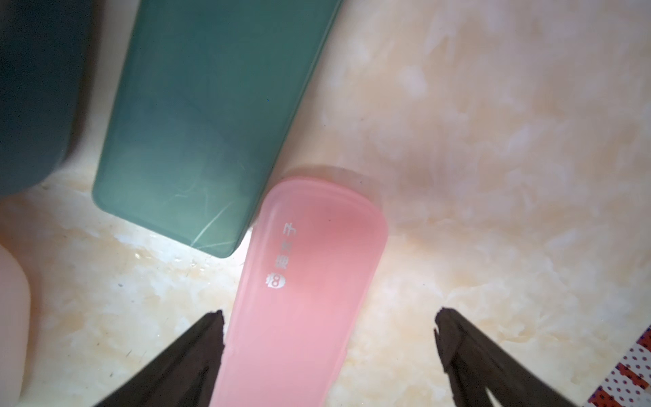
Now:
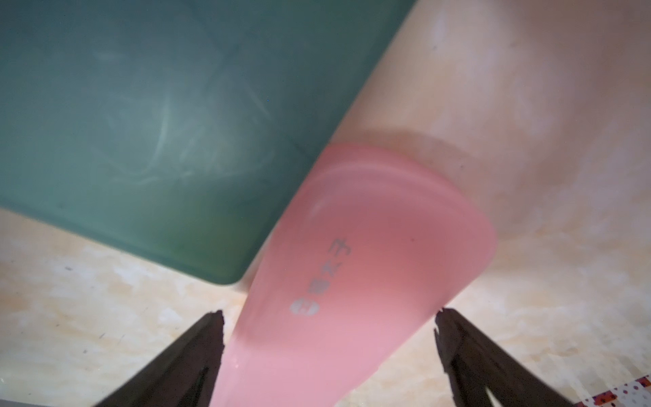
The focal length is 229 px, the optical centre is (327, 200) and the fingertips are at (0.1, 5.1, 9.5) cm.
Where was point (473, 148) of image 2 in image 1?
[363, 170]
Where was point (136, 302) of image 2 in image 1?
[161, 312]
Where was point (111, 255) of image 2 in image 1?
[151, 270]
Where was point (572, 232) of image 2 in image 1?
[453, 217]
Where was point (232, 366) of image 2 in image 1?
[230, 357]
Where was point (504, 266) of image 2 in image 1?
[419, 250]
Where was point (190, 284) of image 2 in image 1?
[201, 290]
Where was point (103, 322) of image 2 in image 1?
[133, 337]
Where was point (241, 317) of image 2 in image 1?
[235, 303]
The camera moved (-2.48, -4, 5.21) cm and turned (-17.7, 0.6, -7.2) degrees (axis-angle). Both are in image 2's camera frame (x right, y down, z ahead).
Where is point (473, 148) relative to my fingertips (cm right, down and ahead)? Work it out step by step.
In image 1: (363, 170)
Lens distortion: small
With the camera's turn undone = (363, 170) rotated by (17.7, -0.6, 7.2) degrees = (372, 98)
Parallax in x = 372 − 473 = -101 px
Pixels from centre = 372 − 327 = 45 px
Depth = (focal length × move right − pixels from centre × move ahead) / parallax = (229 × (-2.48) − 45 × 5.21) / (-101) = (-567.92 − 234.45) / (-101) = -802.37 / (-101) = 7.9 cm
Right of the camera = (x − centre x) × depth / focal length = (473 − 327) × 7.9 / 229 = 5.0 cm
Down from the camera = (y − centre y) × depth / focal length = (148 − 200) × 7.9 / 229 = -1.8 cm
From the fingertips = (right, down, depth) − fingertips = (5.0, -1.8, 7.9) − (0.1, 5.1, 9.5) = (4.9, -6.9, -1.6) cm
Between the fingers? no
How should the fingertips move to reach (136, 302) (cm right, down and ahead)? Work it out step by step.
In image 1: (161, 312)
Lens distortion: small
With the camera's turn undone = (161, 312) rotated by (17.7, -0.6, 7.2) degrees = (163, 215)
Parallax in y = 215 − 302 = -87 px
Pixels from centre = 215 − 200 = 15 px
Depth = (focal length × move down − pixels from centre × move ahead) / parallax = (229 × (-4) − 15 × 5.21) / (-87) = (-916 − 78.15) / (-87) = -994.15 / (-87) = 11.4 cm
Right of the camera ≈ -9.6 cm
Down from the camera ≈ 4.8 cm
From the fingertips = (right, down, depth) − fingertips = (-9.6, 4.8, 11.4) − (0.1, 5.1, 9.5) = (-9.7, -0.3, 1.9) cm
Between the fingers? no
